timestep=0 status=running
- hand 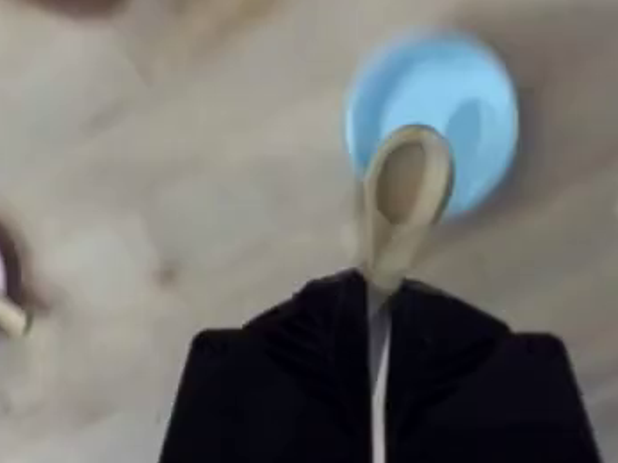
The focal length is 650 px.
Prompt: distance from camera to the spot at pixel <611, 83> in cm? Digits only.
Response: 28.3

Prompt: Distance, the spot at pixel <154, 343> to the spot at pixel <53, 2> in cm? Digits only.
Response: 17.3

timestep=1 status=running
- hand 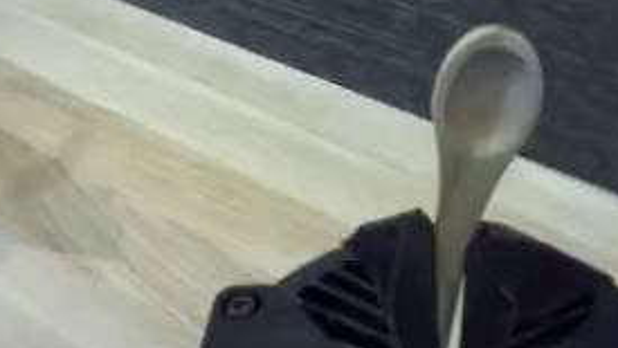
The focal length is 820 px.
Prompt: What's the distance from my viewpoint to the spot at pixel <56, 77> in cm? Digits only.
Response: 56.5

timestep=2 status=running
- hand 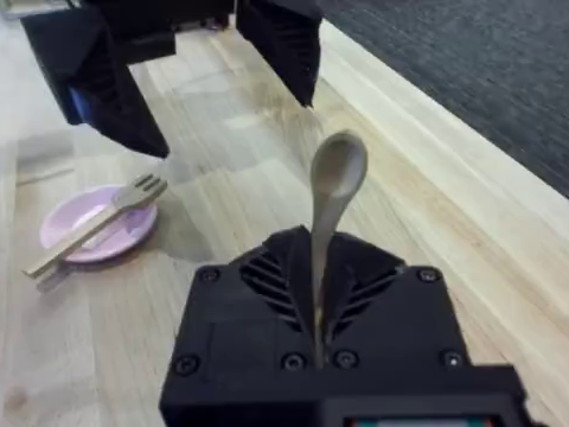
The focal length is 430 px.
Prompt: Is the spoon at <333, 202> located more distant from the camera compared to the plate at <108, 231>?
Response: no

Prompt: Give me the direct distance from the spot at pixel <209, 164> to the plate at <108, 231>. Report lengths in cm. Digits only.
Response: 10.6

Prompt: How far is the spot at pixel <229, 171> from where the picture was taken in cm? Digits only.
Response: 38.1

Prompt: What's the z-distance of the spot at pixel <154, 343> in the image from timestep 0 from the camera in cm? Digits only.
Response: 35.9

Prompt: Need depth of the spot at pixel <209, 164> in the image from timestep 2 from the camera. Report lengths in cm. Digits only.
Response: 39.0

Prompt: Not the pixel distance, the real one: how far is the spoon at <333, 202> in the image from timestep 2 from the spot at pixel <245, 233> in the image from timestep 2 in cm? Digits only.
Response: 15.5

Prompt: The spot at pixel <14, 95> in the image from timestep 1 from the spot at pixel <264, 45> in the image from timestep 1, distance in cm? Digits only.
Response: 155.5

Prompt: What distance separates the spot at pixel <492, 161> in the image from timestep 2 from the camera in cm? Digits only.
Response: 37.6

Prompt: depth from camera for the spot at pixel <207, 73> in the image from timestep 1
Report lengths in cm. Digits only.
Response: 54.2

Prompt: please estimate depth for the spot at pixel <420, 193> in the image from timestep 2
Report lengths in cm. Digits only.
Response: 34.9

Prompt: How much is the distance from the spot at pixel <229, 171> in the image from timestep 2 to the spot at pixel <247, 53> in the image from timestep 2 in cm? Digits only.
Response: 24.3

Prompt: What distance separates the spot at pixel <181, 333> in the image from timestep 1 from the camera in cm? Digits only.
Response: 40.1

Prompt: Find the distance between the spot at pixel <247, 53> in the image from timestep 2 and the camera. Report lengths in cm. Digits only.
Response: 55.7

